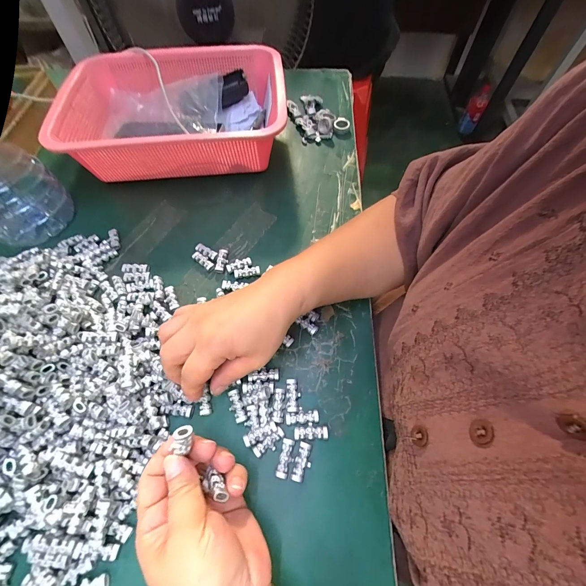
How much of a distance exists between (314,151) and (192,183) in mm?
190

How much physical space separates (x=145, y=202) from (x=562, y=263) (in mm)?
442

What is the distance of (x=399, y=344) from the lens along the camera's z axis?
0.244 meters

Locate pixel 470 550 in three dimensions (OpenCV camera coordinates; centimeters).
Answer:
(8.9, 12.9, 15.0)

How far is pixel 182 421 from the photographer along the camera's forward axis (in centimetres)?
27.6

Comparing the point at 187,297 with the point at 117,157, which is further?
the point at 117,157

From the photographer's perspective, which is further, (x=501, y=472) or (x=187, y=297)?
(x=187, y=297)

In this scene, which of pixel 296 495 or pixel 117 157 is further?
pixel 117 157

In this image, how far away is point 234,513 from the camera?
216 mm

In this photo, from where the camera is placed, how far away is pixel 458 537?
0.512 ft

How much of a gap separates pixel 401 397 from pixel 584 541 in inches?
4.35

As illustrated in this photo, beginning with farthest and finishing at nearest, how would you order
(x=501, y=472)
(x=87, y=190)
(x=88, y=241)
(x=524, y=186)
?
(x=87, y=190), (x=88, y=241), (x=524, y=186), (x=501, y=472)

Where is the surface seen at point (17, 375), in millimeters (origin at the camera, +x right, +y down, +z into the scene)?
(-238, 71, 258)

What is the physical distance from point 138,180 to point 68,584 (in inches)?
16.93

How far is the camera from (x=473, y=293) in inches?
7.42

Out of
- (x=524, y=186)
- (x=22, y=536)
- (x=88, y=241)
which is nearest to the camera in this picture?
(x=524, y=186)

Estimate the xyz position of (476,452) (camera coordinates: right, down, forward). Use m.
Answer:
(0.100, 0.087, 0.163)

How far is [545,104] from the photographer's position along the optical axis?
181 mm

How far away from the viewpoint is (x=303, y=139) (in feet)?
1.525

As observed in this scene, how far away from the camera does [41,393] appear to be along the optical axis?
0.263m

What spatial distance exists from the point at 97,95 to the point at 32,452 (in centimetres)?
47.8

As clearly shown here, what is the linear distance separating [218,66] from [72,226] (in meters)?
0.323

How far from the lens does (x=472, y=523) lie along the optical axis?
151 mm
